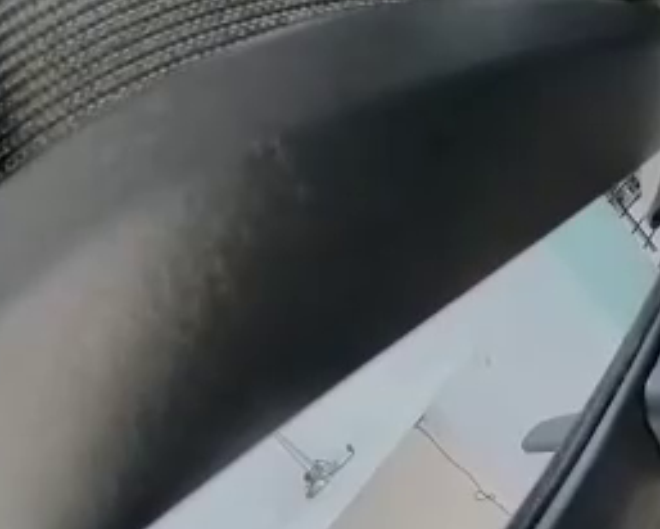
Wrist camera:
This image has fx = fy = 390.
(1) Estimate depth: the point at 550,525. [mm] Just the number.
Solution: 69
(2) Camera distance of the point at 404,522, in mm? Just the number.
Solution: 912
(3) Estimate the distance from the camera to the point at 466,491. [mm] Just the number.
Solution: 1054
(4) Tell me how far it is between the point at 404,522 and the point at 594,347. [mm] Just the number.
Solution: 1521
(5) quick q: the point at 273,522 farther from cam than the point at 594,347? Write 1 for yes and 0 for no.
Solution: 0
